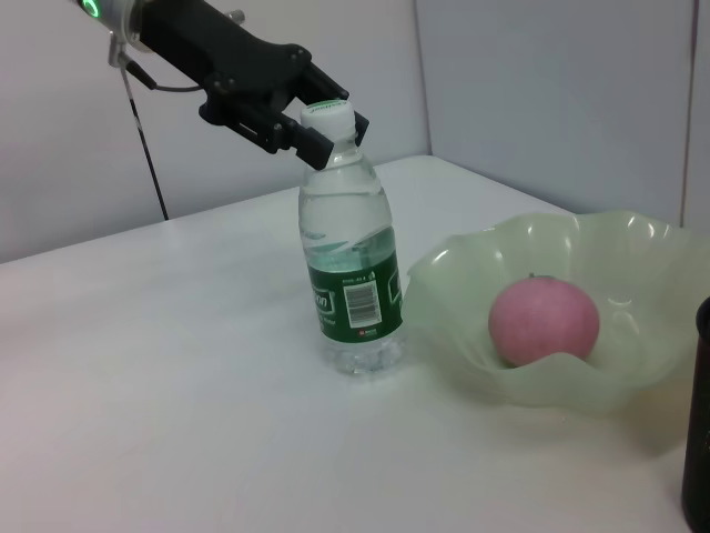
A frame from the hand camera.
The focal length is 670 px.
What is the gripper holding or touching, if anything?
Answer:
A clear plastic bottle, by its cap
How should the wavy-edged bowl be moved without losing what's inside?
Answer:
Keep it level and lift it slowly so the round pink item doesn't roll out.
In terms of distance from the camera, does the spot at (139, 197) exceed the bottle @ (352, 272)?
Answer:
yes
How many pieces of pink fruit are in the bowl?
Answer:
Just one
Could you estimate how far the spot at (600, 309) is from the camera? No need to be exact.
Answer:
49 centimeters
